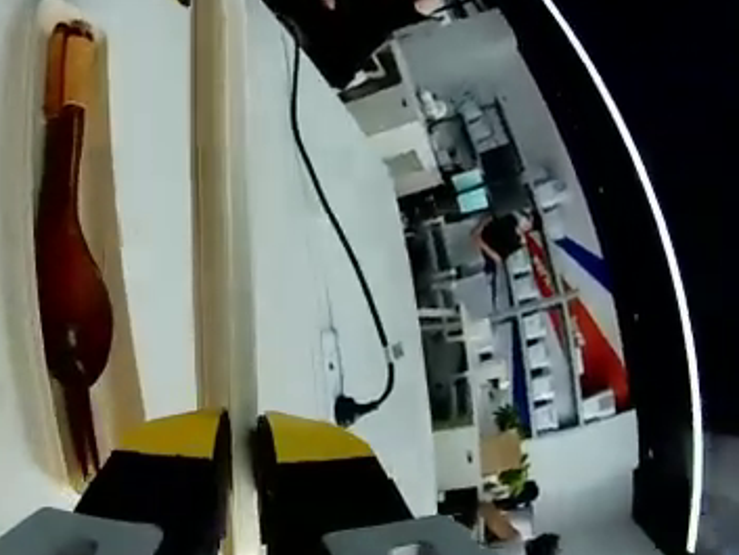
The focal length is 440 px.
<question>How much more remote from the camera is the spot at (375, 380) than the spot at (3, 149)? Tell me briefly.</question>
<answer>It's 18.4 in farther away.</answer>
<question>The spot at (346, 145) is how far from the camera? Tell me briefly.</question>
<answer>Maybe 28.8 in.</answer>
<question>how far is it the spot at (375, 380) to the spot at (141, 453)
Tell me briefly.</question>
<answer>21.2 in</answer>
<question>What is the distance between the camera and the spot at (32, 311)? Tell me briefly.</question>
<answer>The depth is 5.7 in.</answer>
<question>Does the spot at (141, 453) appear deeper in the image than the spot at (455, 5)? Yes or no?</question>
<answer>No.</answer>
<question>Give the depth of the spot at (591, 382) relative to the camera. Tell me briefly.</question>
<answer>169.4 in.</answer>
